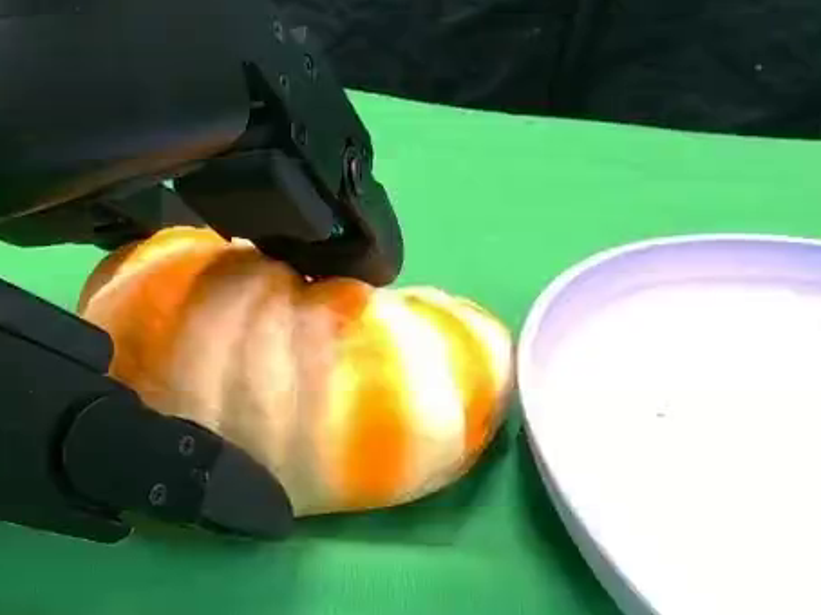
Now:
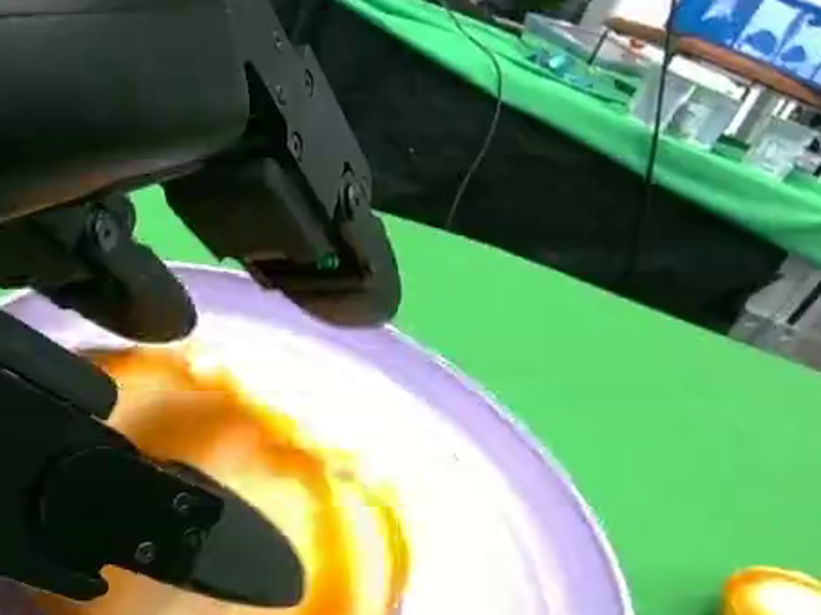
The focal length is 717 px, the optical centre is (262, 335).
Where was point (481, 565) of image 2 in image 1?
out of view
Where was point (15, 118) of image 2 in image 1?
on the gripper
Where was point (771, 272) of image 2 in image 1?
out of view
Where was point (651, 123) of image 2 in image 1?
out of view
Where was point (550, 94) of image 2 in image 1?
out of view
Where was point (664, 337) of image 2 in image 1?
out of view
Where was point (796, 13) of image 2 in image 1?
out of view
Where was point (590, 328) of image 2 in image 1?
out of view
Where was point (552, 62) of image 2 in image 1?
out of view
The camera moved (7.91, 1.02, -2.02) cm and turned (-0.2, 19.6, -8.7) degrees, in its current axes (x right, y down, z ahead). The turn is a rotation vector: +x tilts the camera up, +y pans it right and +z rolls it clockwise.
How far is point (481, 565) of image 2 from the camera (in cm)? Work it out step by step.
Match in image 1: out of view, so can't triangulate
Depth: about 21.3 cm
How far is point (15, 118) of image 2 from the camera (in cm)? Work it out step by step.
Match in image 1: it moves with the camera, so can't triangulate
Depth: about 6.2 cm
